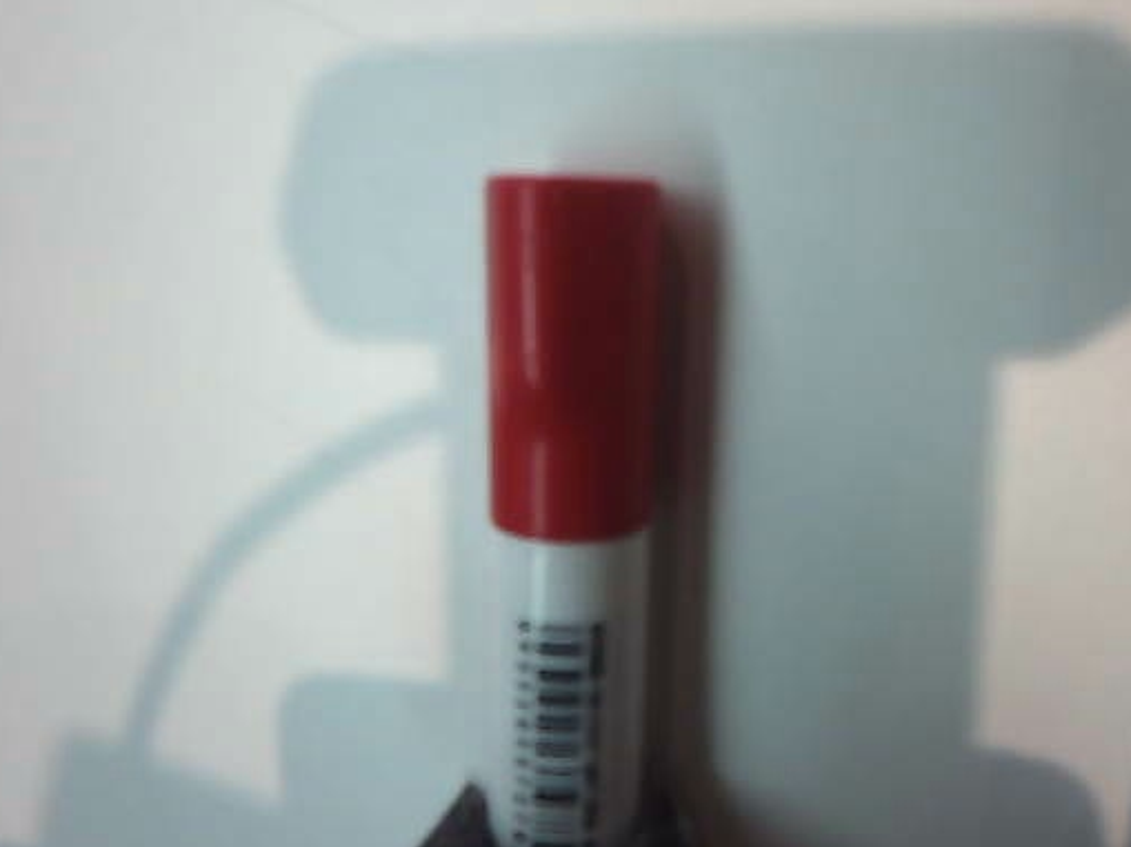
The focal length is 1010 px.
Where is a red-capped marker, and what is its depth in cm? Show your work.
Pixel: (576, 241)
Endpoints: (501, 566), (645, 566)
Size in the image = 645 − 501 = 144 px
Actual size ≈ 1.2 cm
Distance = focal length × actual size / size in the image = 1010 × 1.2 / 144 = 8.4 cm
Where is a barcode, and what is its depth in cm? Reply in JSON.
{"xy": [556, 656], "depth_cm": 8.4}
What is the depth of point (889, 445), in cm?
8.9
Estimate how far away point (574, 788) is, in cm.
8.5
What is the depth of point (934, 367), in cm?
8.7
